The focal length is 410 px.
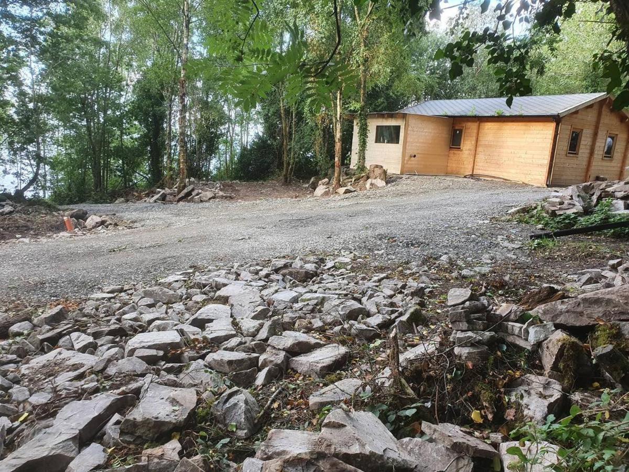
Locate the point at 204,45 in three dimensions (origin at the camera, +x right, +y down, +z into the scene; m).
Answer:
(-0.47, -0.82, 1.74)

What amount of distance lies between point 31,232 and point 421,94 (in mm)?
23194

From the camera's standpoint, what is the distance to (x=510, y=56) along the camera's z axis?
9.02 feet

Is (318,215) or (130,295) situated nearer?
(130,295)

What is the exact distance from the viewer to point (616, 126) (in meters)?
18.1

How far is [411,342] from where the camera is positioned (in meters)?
2.96

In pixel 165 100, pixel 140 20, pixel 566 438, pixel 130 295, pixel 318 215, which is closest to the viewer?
pixel 566 438

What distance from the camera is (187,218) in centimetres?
1143

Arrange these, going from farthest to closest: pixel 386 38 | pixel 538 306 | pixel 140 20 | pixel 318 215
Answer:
pixel 140 20, pixel 386 38, pixel 318 215, pixel 538 306

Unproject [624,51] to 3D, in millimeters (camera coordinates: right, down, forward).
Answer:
(1708, -1020, 2244)

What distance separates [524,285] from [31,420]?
4.36 m

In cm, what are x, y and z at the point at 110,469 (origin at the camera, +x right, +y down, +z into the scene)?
(-90, 103, 180)

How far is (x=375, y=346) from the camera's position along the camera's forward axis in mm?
3084

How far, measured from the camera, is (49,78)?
1597cm

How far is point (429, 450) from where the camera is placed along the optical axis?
177 centimetres

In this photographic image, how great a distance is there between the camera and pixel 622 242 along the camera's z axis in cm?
612

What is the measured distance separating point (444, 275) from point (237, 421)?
10.9ft

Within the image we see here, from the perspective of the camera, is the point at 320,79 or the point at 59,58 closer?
the point at 320,79

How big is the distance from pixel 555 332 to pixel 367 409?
118 centimetres

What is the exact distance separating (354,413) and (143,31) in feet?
71.7

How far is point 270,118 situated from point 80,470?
78.8 ft

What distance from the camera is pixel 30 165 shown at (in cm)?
1548

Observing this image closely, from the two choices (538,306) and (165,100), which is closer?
(538,306)
